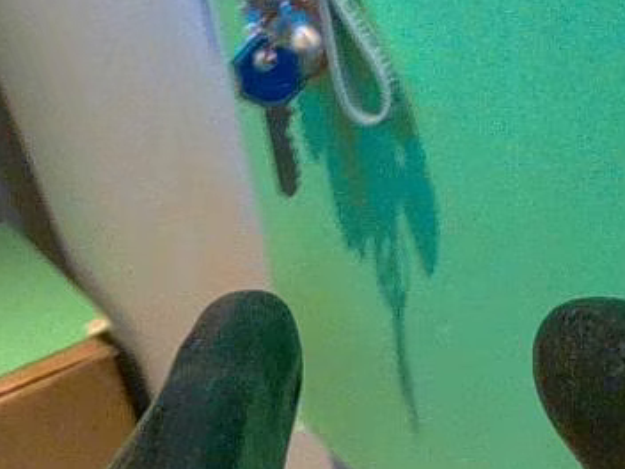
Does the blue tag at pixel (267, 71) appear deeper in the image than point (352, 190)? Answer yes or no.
No
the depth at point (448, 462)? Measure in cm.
I'd say 26.9 cm.
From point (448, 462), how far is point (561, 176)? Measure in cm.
The distance is about 14.1 cm.
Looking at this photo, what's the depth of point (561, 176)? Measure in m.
0.175 m.
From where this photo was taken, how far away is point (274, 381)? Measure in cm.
That's 8.5 cm.
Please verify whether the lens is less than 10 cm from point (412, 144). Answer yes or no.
No
